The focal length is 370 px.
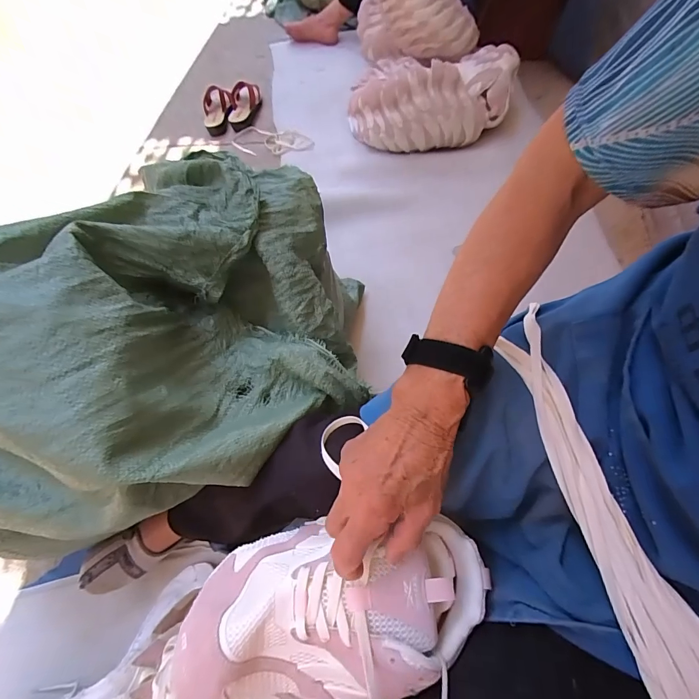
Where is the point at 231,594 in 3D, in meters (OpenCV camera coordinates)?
(-0.092, 0.191, 0.291)

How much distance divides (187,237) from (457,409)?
38.3 cm

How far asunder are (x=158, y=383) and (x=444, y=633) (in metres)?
0.34

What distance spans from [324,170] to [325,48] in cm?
62.8

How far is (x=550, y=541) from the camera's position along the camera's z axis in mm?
315

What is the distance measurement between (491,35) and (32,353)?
172.1cm

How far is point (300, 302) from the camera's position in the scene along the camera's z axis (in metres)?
0.51

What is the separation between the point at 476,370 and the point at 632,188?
6.09 inches

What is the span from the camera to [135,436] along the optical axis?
33.3 centimetres

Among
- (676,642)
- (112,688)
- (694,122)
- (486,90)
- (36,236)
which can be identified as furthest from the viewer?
(486,90)

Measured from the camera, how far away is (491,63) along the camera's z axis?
103.5cm

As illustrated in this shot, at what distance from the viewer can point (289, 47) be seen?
1.59 metres

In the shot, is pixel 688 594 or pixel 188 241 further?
pixel 188 241

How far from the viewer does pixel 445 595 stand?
28.4cm

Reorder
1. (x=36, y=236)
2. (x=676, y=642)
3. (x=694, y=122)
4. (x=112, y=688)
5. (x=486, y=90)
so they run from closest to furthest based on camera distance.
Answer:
(x=694, y=122) → (x=676, y=642) → (x=36, y=236) → (x=112, y=688) → (x=486, y=90)

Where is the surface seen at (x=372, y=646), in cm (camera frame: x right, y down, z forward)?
(1.7, 21.3, 26.7)

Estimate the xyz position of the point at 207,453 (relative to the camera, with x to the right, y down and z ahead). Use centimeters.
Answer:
(-13.4, 9.8, 35.2)

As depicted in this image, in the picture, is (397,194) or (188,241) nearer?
(188,241)

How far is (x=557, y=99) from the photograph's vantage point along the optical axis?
1215 mm

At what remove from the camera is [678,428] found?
0.840ft

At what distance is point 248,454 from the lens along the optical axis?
1.216 ft

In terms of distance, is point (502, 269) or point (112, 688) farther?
point (112, 688)

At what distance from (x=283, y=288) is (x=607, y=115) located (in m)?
0.38
